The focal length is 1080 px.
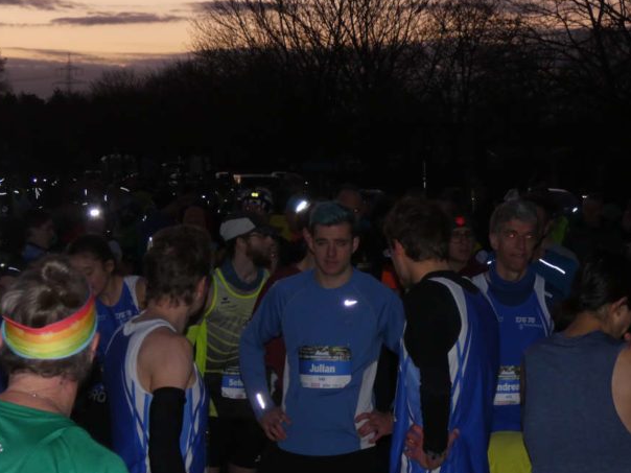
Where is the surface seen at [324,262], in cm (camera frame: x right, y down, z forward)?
(5, 14, 578)

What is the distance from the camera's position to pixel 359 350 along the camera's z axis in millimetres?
5608

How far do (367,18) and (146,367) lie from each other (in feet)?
127

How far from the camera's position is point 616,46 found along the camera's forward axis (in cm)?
2743

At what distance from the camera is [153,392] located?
13.6ft

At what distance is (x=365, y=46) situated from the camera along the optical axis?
42408 millimetres

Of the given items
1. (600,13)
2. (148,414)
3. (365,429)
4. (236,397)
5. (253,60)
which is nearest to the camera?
(148,414)

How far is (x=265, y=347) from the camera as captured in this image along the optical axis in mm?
6320

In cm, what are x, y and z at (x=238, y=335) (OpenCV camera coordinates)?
(-49, 64, 696)

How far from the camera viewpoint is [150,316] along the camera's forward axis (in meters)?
4.45

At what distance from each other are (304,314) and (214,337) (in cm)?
135

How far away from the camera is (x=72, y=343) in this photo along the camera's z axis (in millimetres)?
2972

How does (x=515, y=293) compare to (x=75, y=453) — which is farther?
(x=515, y=293)

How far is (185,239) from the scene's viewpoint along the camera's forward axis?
4.64m

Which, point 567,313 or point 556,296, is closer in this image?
point 567,313

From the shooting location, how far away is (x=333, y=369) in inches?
220

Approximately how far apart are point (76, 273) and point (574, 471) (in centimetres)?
224

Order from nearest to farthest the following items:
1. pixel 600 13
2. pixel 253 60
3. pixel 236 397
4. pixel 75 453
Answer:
pixel 75 453, pixel 236 397, pixel 600 13, pixel 253 60

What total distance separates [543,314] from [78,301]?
346 cm

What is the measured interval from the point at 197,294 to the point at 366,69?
38.9 metres

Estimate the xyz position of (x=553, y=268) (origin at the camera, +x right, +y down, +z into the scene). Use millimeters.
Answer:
(1504, 205, 6820)

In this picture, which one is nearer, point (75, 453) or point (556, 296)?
point (75, 453)

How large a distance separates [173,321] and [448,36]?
3850 centimetres
